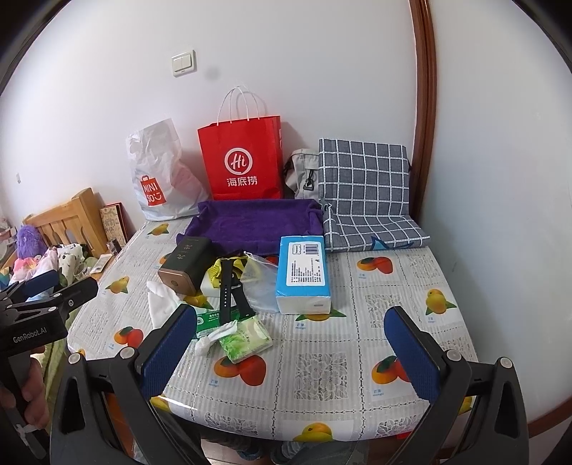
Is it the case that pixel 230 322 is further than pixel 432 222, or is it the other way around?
pixel 432 222

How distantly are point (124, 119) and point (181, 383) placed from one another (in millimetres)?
931

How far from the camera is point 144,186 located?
565 millimetres

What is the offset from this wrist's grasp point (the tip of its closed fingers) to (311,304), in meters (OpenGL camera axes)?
(0.033, -0.065, -0.226)

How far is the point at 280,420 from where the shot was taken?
230mm

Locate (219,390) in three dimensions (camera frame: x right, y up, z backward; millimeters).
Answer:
(-108, -222, -266)

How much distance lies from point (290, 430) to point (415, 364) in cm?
25.7

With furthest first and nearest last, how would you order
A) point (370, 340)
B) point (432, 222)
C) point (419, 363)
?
point (432, 222), point (370, 340), point (419, 363)

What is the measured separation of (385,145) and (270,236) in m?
0.42

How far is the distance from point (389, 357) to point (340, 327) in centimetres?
10.1

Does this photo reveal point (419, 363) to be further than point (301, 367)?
No

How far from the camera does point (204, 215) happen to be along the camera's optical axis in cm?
61.5

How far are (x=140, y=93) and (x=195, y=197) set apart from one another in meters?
0.51

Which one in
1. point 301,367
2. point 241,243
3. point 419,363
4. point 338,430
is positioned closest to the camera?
point 419,363

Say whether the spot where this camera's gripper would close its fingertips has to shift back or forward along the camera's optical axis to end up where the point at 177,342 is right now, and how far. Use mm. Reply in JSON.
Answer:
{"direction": "back", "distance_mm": 46}

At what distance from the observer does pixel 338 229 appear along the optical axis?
527mm

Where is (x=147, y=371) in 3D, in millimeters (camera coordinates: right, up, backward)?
(-52, -47, -57)

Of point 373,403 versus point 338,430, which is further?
point 373,403

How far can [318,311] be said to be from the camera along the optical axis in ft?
1.21

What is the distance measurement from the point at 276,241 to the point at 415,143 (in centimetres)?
61.4

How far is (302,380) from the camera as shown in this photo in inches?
11.06

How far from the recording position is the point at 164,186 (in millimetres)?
561

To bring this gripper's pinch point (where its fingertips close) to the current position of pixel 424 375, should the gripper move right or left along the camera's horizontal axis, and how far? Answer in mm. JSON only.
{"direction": "right", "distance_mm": 50}

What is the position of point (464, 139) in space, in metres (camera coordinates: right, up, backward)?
(0.483, 0.287, -0.416)

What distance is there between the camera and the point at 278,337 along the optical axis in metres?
0.34

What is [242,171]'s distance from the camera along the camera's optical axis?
2.050 feet

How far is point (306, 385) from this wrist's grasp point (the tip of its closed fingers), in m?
0.23
